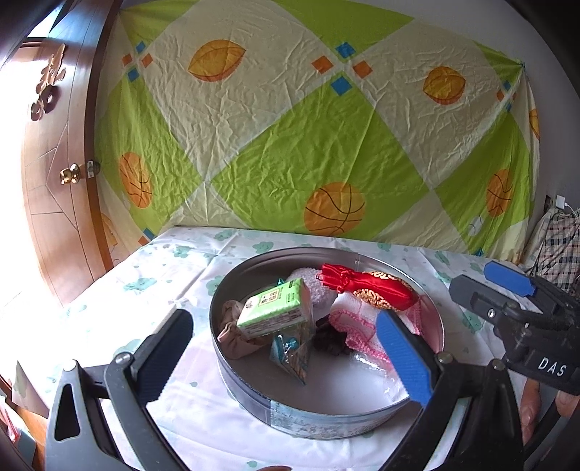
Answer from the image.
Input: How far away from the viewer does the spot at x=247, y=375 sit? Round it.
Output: That's 20 centimeters.
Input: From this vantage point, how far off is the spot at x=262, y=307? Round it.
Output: The camera is 20 centimeters from the spot at x=262, y=307.
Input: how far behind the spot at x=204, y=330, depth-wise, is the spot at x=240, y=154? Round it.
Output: The spot at x=240, y=154 is farther by 21 centimeters.
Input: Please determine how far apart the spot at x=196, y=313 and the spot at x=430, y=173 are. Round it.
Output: The distance is about 58 centimeters.
